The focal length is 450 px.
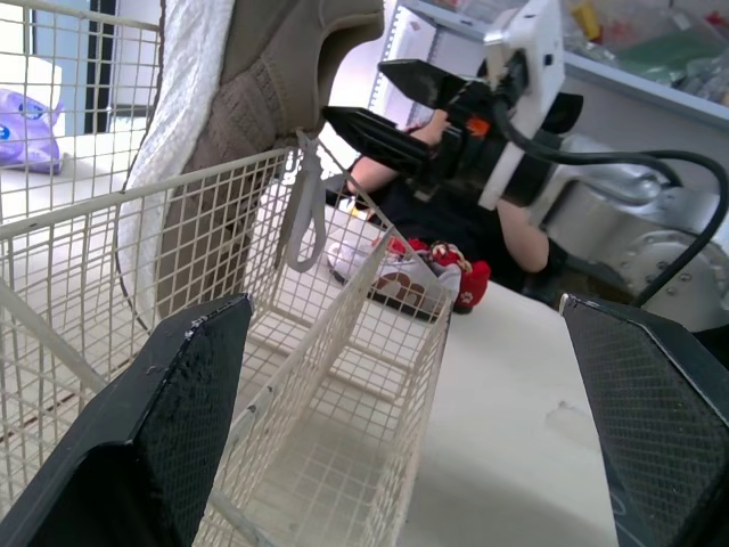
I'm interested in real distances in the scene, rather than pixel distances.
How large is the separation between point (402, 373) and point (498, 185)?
0.699ft

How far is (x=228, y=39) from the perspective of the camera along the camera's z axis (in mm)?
217

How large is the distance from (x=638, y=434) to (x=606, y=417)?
0.010 metres

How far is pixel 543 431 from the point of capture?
428mm

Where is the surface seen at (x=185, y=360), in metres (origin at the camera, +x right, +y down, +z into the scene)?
(-0.027, 0.014, 0.067)

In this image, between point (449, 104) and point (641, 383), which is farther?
point (449, 104)

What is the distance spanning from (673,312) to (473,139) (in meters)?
0.155

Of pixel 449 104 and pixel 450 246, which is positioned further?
pixel 450 246

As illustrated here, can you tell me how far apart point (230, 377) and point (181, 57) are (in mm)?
200

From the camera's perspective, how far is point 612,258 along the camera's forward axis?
276 mm

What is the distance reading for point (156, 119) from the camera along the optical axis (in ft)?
0.787

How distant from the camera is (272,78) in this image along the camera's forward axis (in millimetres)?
227

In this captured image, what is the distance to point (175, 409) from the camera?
64 millimetres

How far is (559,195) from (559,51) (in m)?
0.088

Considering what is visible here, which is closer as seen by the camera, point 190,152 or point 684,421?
point 684,421

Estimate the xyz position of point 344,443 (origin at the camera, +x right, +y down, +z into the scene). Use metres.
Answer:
(-0.015, 0.128, 0.331)

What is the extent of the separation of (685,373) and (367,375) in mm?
354

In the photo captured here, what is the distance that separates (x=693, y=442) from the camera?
61 mm

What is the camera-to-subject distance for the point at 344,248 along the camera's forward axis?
1.897 feet

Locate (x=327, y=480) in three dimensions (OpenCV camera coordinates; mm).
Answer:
(-25, 139, 298)

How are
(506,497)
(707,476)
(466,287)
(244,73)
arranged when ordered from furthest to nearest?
(466,287) → (506,497) → (244,73) → (707,476)

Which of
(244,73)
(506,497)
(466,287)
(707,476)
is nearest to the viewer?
(707,476)

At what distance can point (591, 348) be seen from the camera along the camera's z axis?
8.9cm
